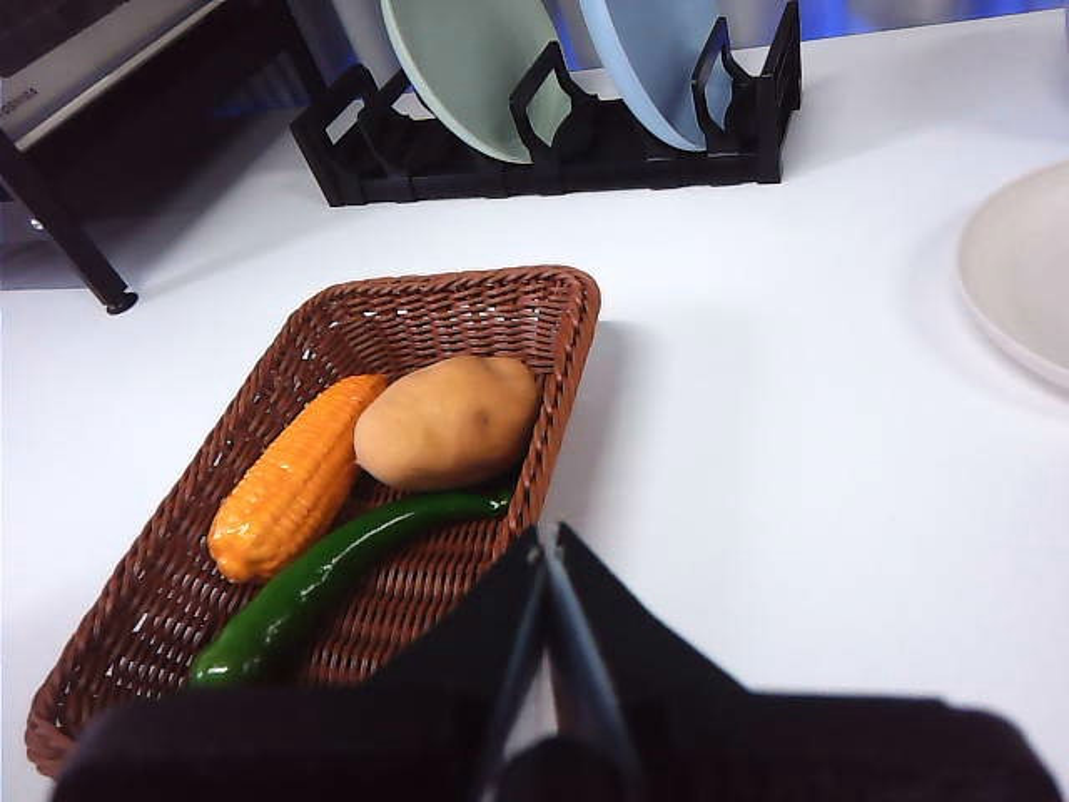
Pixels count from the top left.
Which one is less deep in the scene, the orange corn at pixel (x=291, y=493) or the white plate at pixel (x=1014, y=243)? The orange corn
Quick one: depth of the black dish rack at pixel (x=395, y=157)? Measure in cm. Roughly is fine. 67 centimetres
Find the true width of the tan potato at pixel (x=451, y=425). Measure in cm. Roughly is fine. 8 centimetres
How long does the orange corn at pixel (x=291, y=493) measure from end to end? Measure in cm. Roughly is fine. 13 centimetres
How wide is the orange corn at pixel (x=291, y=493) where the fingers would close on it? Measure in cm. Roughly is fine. 5 centimetres
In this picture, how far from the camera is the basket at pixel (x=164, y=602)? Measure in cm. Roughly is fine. 35 centimetres
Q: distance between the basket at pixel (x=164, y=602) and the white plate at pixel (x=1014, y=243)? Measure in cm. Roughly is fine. 48 centimetres
